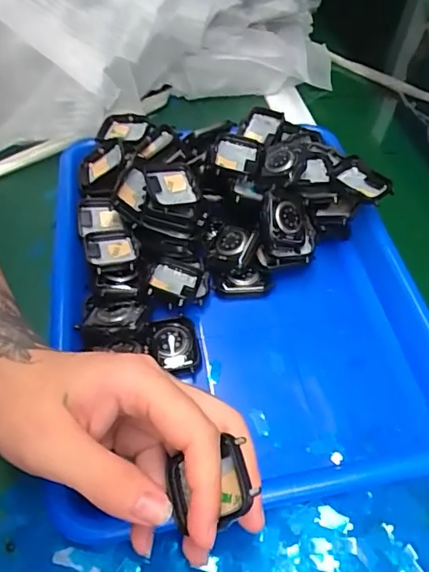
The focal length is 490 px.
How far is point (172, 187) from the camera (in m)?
0.37
